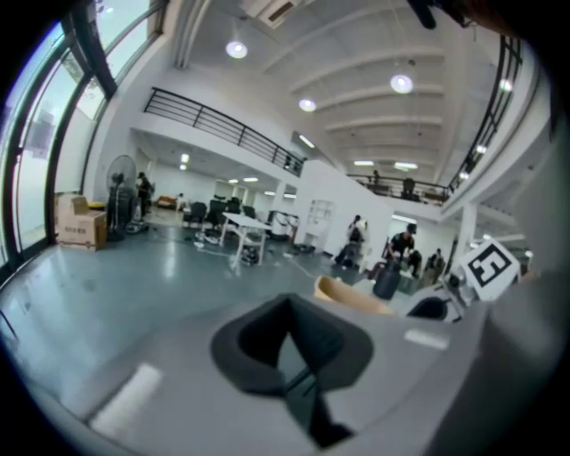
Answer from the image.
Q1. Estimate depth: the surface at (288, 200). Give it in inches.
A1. 332.8 inches

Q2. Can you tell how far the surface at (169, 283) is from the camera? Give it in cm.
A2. 114.7 centimetres

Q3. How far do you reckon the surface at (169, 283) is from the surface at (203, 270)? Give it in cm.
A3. 53.9 centimetres

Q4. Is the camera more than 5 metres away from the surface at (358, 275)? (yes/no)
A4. no

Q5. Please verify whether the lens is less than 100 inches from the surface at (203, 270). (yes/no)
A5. yes

